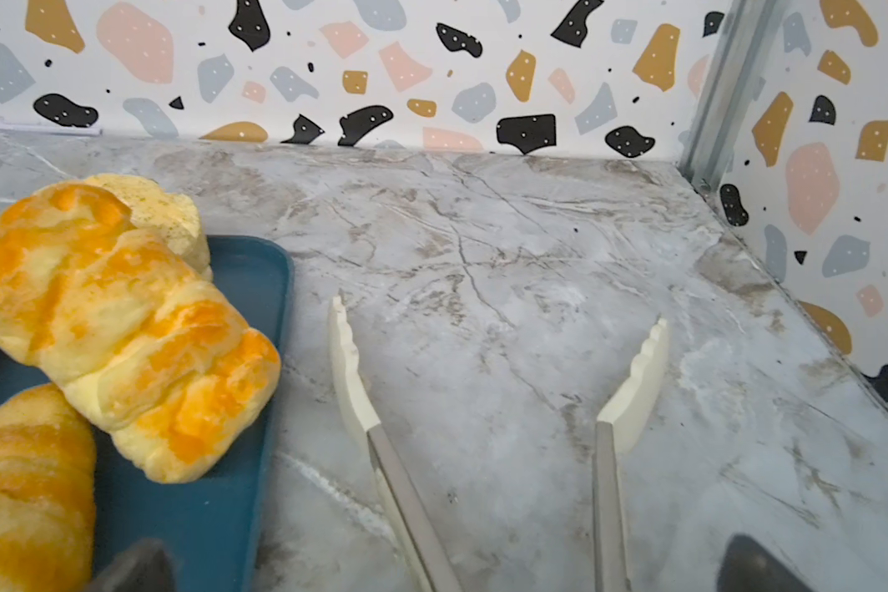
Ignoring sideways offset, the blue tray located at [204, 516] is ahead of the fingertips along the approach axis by 8.0 cm.
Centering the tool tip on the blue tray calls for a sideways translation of 8.6 cm to the left.
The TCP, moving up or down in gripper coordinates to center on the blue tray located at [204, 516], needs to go 8.7 cm down.
